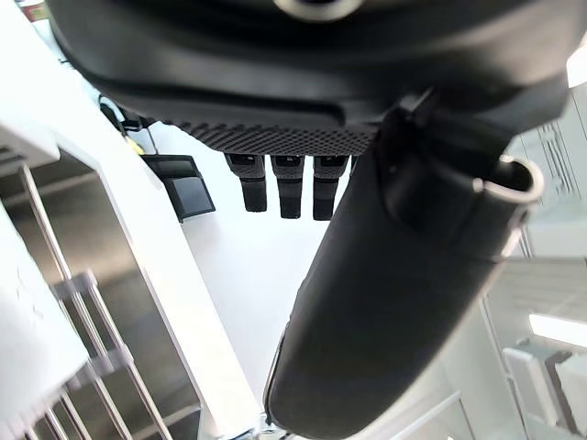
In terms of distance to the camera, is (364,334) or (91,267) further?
(91,267)

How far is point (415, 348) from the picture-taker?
2.40 inches

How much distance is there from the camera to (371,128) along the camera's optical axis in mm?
62

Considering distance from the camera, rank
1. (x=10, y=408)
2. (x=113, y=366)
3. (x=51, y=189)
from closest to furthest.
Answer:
(x=10, y=408) → (x=113, y=366) → (x=51, y=189)

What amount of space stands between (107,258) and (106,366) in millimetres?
160

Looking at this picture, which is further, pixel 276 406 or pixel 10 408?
pixel 10 408

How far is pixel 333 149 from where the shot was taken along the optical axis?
0.08 meters

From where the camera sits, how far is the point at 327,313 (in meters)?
0.07

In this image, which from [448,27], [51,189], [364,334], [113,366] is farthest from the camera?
[51,189]

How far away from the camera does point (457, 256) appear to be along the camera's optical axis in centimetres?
5.0

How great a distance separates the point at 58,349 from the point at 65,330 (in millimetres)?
14

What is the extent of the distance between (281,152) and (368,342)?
64 mm

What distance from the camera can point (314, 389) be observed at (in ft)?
0.25

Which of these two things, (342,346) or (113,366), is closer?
(342,346)

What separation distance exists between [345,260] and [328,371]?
3.3 centimetres

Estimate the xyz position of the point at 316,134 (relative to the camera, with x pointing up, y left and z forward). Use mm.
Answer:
(26, -3, 71)

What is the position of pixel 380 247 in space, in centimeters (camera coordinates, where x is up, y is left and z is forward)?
(-0.3, -1.5, 5.4)

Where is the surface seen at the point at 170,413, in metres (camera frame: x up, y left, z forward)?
(-0.253, 0.188, 0.380)

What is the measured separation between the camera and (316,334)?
6.8cm

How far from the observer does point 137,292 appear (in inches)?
15.10

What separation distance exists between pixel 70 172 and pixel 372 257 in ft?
1.41

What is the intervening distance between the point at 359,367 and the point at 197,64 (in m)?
0.07

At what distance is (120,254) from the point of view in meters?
0.38
